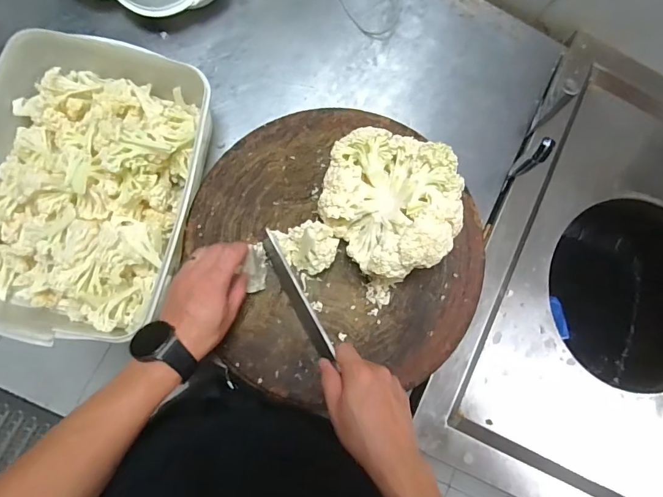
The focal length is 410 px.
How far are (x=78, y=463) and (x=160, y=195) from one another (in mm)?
354

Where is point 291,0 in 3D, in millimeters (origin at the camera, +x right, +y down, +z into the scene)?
(-72, -446, 747)

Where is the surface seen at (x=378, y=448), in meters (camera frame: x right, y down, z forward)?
(0.043, 0.186, 0.384)

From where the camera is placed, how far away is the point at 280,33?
733mm

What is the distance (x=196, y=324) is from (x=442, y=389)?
395 mm

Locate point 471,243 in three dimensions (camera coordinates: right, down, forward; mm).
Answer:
(208, -8, 608)

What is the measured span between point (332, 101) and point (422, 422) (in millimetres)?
540

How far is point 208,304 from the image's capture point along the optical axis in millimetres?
454

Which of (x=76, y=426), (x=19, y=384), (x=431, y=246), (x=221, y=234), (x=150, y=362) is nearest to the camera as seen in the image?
(x=76, y=426)

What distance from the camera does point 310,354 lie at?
1.826 ft

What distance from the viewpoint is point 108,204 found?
567 mm

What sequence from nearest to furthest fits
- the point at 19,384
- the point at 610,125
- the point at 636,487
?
the point at 636,487
the point at 610,125
the point at 19,384

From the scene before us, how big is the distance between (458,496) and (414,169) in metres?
1.328

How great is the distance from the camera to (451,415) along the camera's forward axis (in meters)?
0.636

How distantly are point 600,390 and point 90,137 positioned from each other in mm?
903

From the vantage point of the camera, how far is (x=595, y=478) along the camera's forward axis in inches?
26.66

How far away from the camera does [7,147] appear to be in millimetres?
581

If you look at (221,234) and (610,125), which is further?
(610,125)

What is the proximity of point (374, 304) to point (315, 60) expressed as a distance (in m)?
0.441

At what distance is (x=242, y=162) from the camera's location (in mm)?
588

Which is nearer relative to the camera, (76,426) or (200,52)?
(76,426)

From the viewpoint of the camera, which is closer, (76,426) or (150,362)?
(76,426)

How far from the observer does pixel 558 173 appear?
743mm
